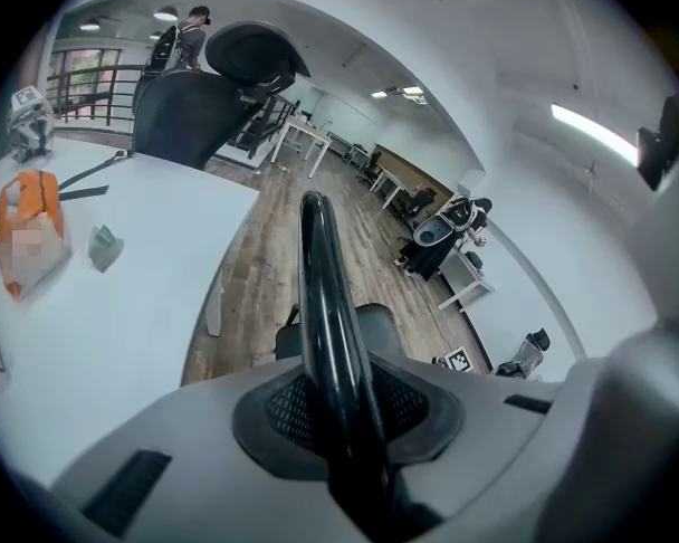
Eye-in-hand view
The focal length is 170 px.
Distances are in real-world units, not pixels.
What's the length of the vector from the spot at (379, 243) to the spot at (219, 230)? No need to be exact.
250cm
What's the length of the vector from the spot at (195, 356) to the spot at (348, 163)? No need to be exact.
729cm
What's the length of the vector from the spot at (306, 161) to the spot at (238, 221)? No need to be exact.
416cm
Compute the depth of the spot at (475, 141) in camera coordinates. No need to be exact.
194cm
